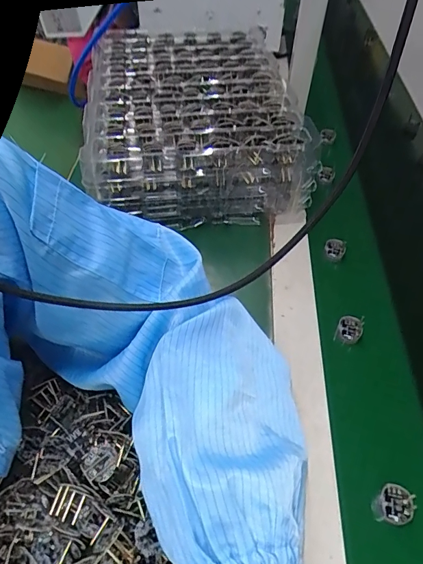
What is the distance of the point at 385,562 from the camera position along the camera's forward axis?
35.9 cm

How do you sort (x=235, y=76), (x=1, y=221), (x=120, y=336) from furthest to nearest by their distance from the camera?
(x=235, y=76), (x=120, y=336), (x=1, y=221)

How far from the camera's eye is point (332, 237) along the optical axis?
0.56 meters

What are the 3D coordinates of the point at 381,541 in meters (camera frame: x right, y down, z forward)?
(0.153, 0.233, 0.370)

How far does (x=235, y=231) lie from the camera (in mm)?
557

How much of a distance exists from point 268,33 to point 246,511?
0.95m

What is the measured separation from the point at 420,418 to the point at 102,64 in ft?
2.14

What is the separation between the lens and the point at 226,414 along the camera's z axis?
1.037ft

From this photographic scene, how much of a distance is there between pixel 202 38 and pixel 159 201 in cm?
38.0

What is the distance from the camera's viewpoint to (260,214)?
0.54 meters

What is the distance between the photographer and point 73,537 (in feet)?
0.95

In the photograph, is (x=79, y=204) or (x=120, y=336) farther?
(x=120, y=336)

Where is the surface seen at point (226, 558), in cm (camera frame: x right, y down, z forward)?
(0.9, 16.8, 25.1)

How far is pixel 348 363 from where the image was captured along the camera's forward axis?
1.476 feet

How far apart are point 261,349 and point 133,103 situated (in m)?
0.39

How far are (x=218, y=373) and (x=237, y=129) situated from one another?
12.88 inches

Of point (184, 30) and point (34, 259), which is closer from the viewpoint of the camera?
point (34, 259)

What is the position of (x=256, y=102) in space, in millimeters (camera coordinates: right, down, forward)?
(63, -253, 579)

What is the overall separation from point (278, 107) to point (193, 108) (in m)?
0.12

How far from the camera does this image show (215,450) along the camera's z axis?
0.953 ft

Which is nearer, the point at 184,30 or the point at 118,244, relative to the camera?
the point at 118,244

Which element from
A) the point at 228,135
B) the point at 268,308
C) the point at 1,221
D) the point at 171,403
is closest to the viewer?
the point at 1,221

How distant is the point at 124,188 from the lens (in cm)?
50.3
